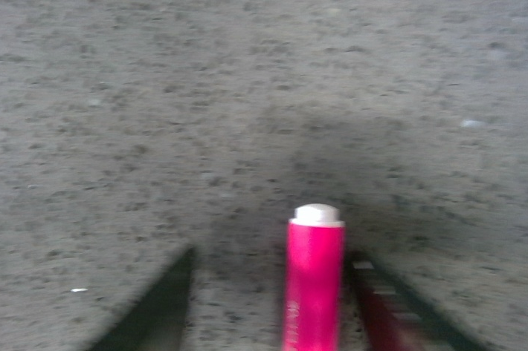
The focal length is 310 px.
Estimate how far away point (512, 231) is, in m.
0.092
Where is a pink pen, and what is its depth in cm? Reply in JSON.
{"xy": [314, 228], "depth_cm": 8.4}
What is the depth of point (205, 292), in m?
0.103
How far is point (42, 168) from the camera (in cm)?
10.9
